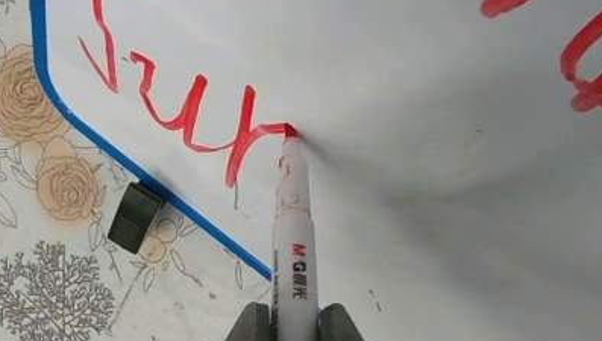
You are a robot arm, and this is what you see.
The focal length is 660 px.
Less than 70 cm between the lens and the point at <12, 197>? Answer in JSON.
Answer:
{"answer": true}
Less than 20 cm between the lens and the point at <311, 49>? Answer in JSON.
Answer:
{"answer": true}
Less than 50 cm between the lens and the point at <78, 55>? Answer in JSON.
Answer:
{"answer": true}
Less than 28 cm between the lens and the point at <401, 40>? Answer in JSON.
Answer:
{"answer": true}
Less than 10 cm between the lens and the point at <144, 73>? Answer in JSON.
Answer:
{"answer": false}
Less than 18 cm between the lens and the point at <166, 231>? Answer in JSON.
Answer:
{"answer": false}
